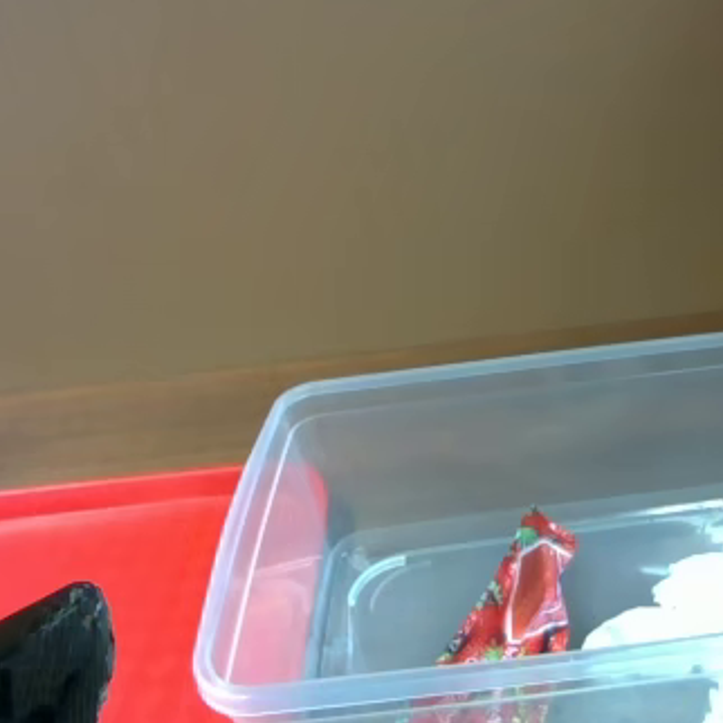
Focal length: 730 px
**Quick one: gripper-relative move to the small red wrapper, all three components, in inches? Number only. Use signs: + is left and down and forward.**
(-0.9, 6.4, 6.3)

